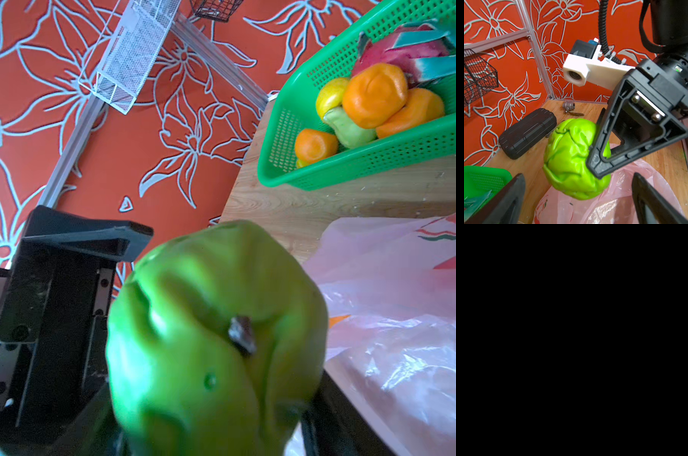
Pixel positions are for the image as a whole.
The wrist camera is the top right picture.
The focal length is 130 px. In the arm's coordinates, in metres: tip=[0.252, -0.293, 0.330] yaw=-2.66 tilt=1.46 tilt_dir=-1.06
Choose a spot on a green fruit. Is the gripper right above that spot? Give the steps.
Green fruit: at (569, 159)
Where the gripper would land: (577, 183)
Error right in the picture ~ -0.004 m
Error up in the picture ~ 0.012 m
Picture right, in the arm's axes = (cos(yaw), sin(yaw)) = (cos(-2.66), sin(-2.66)) = (-0.886, -0.463)
Picture up, in the arm's axes = (-sin(yaw), cos(yaw)) = (0.463, -0.886)
Move = error right * picture right + error up * picture up = -0.004 * (-0.886, -0.463) + 0.012 * (0.463, -0.886) = (0.009, -0.009) m
Target = tip + move = (0.252, -0.293) + (0.009, -0.009) = (0.261, -0.302) m
Distance to move = sqrt(0.009**2 + (-0.009)**2) = 0.013 m
Lined up (within 0.02 m)? 0.013 < 0.02, so yes
